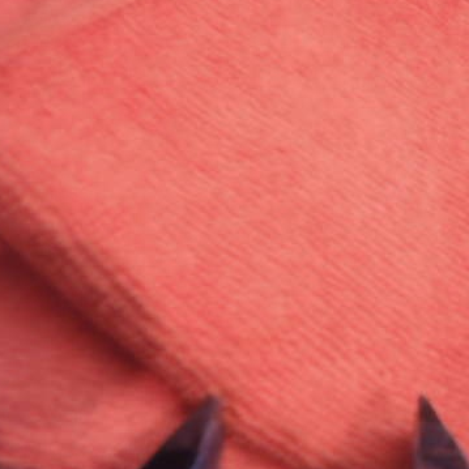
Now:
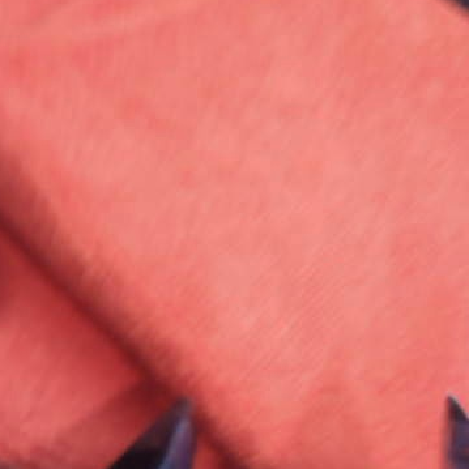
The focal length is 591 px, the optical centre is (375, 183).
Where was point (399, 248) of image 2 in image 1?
[449, 198]
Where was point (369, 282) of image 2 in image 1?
[421, 239]
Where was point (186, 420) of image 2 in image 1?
on the gripper
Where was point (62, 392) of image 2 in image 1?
[113, 400]
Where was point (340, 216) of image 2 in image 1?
[380, 172]
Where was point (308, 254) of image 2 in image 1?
[352, 218]
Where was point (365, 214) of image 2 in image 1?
[407, 167]
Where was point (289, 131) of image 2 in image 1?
[312, 89]
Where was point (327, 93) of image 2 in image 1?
[347, 41]
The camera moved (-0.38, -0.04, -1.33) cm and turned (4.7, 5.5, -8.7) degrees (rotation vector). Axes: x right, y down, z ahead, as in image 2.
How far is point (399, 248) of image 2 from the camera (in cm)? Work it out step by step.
Match in image 1: (449, 198)
Lens distortion: small
Without the rotation = (449, 198) rotated by (-4.7, -5.5, 8.7) degrees = (386, 253)
Shift in x = 386 - 399 = -13 px
Pixels from centre = 386 - 375 = 11 px
Depth = (focal length * move right - pixels from centre * move ahead) / shift = (591 * (-0.38) - 11 * (-1.33)) / (-13) = (-224.58 - (-14.63)) / (-13) = -209.95 / (-13) = 16.1 cm
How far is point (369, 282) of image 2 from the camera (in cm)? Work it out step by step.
Match in image 1: (421, 239)
Lens distortion: small
Without the rotation = (421, 239) rotated by (-4.7, -5.5, 8.7) degrees = (352, 290)
Shift in x = 352 - 369 = -17 px
Pixels from centre = 352 - 375 = -23 px
Depth = (focal length * move right - pixels from centre * move ahead) / shift = (591 * (-0.38) - (-23) * (-1.33)) / (-17) = (-224.58 - 30.59) / (-17) = -255.17 / (-17) = 15.0 cm
